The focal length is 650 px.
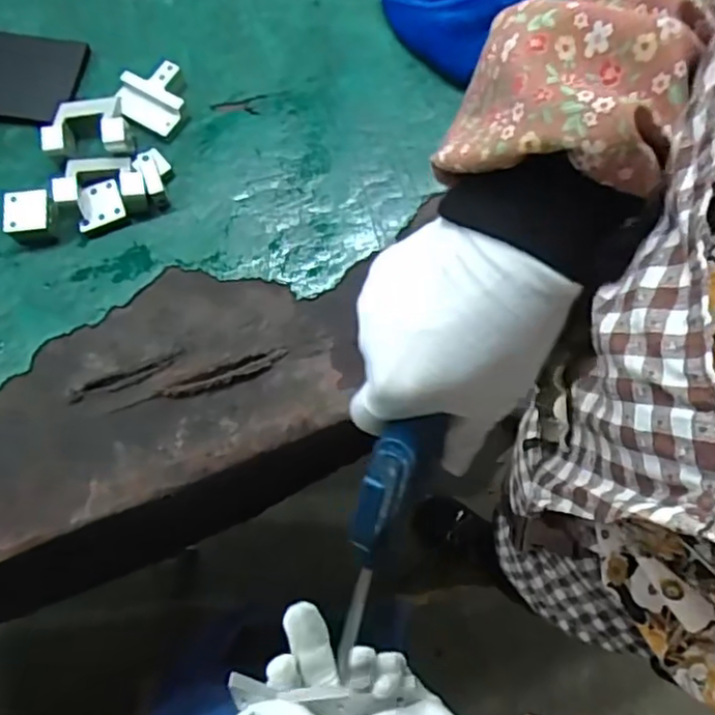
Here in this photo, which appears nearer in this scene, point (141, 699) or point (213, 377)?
point (213, 377)

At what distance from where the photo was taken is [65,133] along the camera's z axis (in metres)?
0.551

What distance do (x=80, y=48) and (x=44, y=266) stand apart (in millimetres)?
214

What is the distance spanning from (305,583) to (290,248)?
79.1 cm

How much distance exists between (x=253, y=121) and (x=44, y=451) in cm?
32.1

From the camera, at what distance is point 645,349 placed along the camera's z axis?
0.673ft

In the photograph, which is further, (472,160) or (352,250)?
(352,250)

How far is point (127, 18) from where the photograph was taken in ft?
1.994

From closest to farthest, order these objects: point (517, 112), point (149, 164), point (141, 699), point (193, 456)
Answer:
point (517, 112) < point (193, 456) < point (149, 164) < point (141, 699)

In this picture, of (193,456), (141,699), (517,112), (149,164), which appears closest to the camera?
(517,112)

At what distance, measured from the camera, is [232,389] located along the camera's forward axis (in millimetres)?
500

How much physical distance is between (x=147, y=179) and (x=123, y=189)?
0.070ft

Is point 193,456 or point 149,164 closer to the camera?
point 193,456

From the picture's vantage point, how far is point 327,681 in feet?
1.265

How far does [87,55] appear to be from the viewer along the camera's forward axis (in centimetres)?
59.8

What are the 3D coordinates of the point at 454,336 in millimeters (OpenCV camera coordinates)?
(38, -8, 258)

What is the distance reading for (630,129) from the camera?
21.7cm

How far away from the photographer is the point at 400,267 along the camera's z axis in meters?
0.289

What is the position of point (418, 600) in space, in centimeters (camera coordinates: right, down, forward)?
(10.5, 42.1, 113.6)

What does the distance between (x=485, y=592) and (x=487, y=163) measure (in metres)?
1.028

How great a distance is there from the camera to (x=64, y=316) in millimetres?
531

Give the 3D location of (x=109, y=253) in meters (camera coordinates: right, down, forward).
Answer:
(-0.205, -0.086, 0.541)

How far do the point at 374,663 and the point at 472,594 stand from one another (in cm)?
84.5
